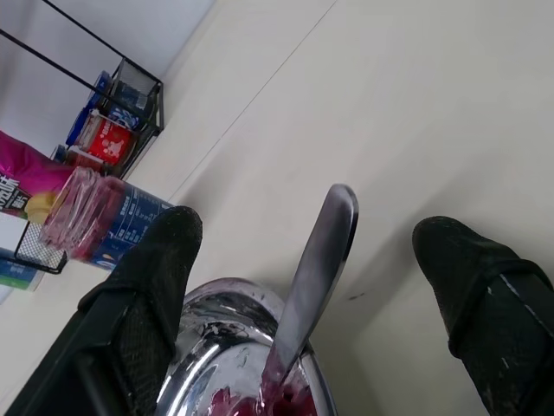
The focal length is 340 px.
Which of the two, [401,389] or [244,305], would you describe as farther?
[244,305]

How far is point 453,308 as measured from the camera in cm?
7.7

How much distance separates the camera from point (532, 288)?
2.46 inches

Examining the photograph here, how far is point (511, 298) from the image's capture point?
0.063 meters

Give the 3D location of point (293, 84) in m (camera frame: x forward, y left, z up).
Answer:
(0.247, -0.014, 0.091)

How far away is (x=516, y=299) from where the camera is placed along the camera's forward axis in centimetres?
6.1

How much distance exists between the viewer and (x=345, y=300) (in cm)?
12.8

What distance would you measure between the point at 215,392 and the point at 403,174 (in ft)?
0.410

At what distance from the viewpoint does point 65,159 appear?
21.40 inches

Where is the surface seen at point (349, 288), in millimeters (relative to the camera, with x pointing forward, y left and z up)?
(129, -28, -30)

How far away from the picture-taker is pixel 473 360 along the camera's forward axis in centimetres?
7.2

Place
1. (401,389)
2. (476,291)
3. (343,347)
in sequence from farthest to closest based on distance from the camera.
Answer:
1. (343,347)
2. (401,389)
3. (476,291)

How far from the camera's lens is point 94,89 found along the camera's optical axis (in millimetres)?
430

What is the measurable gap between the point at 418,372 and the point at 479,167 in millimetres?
70

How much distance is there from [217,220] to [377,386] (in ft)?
0.517

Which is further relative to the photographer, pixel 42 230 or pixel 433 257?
pixel 42 230

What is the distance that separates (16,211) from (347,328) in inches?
21.26

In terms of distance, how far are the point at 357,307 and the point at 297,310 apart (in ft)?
0.152

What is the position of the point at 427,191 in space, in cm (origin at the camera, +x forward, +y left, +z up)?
(12.6, -5.6, 0.7)

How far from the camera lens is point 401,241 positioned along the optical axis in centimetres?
12.3

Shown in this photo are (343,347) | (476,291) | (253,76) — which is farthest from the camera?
(253,76)

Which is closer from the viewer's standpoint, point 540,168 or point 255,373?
point 540,168

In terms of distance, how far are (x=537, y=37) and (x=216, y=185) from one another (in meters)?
0.201
